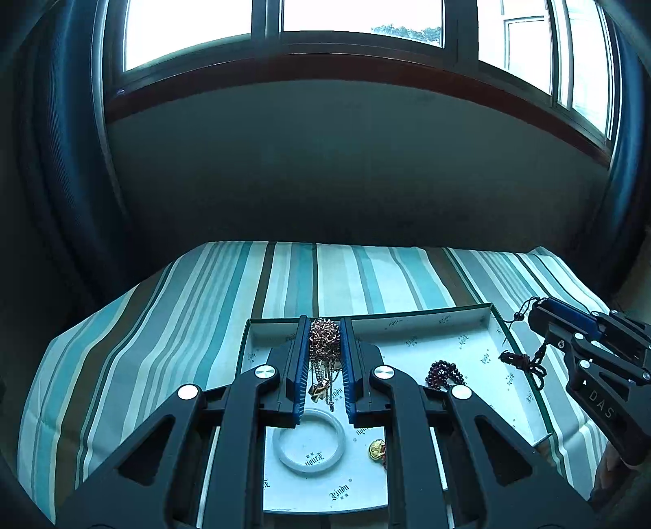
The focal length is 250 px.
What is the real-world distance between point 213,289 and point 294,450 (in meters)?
0.286

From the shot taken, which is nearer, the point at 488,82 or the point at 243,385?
the point at 243,385

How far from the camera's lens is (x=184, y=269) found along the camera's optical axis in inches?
16.87

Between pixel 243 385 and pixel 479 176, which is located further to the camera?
pixel 479 176

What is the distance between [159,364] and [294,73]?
2.056ft

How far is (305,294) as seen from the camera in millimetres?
376

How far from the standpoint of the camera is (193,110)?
0.487 metres

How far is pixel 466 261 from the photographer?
0.464m

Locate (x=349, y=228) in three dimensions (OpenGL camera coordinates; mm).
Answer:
(68, 102, -725)

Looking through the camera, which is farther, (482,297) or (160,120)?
(160,120)

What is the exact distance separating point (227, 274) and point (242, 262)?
0.040 metres

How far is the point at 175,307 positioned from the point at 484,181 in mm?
851

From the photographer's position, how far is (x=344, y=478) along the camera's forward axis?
16.8cm

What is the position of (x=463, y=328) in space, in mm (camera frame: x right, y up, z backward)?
(193, -91, -306)

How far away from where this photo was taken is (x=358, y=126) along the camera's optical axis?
548 millimetres

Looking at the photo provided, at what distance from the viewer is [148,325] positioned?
0.319 metres

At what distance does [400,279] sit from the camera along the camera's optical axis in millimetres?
397

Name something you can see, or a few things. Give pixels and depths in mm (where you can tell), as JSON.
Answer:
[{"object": "tray", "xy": [498, 386], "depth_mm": 230}, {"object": "bunched gold chain", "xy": [324, 340]}, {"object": "white bangle", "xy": [310, 442]}]
